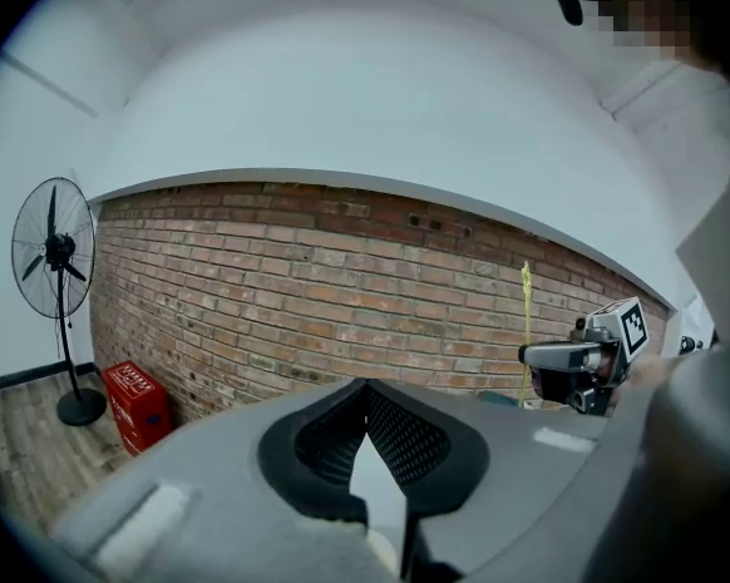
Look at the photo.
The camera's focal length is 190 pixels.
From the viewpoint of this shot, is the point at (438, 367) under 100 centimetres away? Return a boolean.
true
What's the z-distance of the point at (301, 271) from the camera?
60.8 centimetres
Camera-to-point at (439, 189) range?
47.0 centimetres
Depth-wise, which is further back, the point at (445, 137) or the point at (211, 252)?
the point at (211, 252)
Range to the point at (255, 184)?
60.4 centimetres
